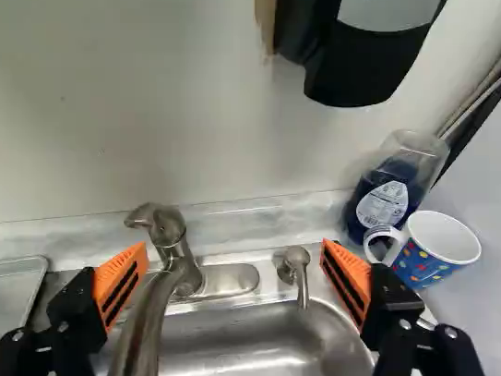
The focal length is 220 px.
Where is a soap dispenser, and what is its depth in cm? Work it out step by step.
Position in the image: (362, 66)
Edges: (275, 36), (426, 36)
Size in the image = 426 − 275 = 151 px
Actual size ≈ 13.0 cm
Distance from the camera = focal length × actual size / size in the image = 220 × 13.0 / 151 = 18.9 cm
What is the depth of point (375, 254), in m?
0.402
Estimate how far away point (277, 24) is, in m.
0.228
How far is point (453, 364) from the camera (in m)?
0.085
